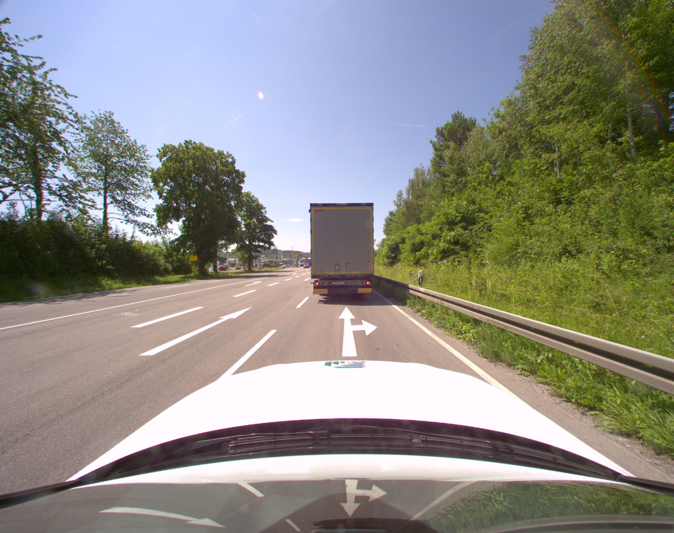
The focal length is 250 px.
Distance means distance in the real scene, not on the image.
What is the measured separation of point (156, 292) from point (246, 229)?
49803mm

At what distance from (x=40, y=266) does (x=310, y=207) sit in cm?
2056

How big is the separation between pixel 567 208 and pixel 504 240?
2585mm

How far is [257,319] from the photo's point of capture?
281 inches

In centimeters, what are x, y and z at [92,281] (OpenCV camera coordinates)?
(-1976, 129, 2001)

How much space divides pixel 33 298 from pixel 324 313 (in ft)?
54.3

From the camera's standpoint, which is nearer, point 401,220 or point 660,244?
point 660,244

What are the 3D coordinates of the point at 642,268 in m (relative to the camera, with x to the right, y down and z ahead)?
(7.15, 0.08, 6.00)

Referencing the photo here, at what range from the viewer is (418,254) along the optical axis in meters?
21.4

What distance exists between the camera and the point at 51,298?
523 inches

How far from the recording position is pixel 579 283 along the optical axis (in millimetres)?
6401

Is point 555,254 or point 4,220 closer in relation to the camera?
point 555,254

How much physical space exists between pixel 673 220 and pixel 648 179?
17.3 ft

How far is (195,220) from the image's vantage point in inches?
1236

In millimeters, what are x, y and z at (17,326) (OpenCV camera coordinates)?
(-8367, 1571, 6502)

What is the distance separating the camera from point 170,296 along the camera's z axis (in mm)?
12662

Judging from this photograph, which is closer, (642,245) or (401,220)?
(642,245)

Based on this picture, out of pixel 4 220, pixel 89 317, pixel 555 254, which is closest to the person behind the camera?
pixel 89 317

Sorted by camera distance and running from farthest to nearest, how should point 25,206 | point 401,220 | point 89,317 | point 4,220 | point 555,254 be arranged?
point 401,220 > point 25,206 > point 4,220 > point 555,254 > point 89,317

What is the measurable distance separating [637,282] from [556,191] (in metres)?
8.08

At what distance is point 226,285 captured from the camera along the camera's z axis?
19421 mm

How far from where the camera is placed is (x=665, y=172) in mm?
7363

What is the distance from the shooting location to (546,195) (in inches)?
462
